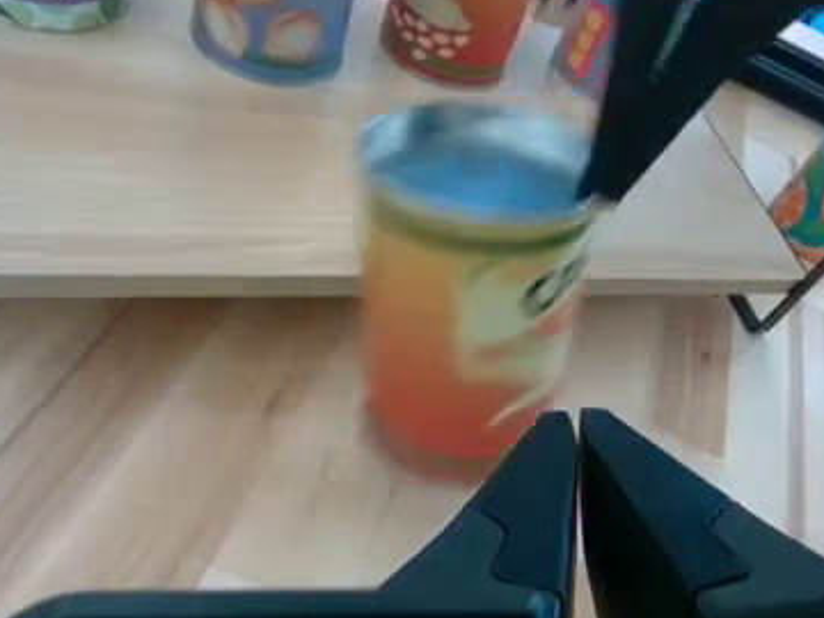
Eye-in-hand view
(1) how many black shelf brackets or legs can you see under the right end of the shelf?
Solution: One
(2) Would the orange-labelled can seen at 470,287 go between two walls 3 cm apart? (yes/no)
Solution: no
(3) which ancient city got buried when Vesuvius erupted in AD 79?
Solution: Pompeii, along with Herculaneum
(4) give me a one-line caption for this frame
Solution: A dark gripper and a blurry can with an orange and yellow label in front of a pale wooden shelf.
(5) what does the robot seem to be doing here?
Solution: Moving a can to or from a shelf
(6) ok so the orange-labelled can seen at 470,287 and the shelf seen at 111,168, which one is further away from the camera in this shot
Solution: shelf
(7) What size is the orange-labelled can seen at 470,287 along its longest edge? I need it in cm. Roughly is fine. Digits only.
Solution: 11
